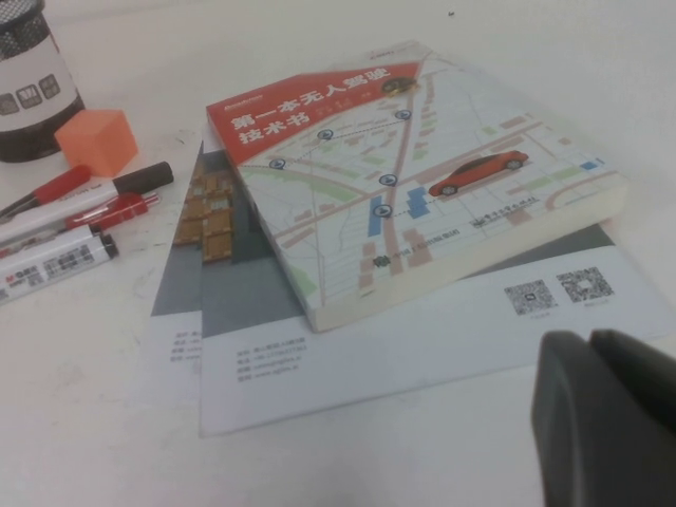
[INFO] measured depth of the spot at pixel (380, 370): 0.29 m
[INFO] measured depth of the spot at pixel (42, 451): 0.29 m
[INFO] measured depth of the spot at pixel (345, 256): 0.32 m
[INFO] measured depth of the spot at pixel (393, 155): 0.38 m
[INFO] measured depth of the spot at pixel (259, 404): 0.28 m
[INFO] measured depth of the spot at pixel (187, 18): 0.69 m
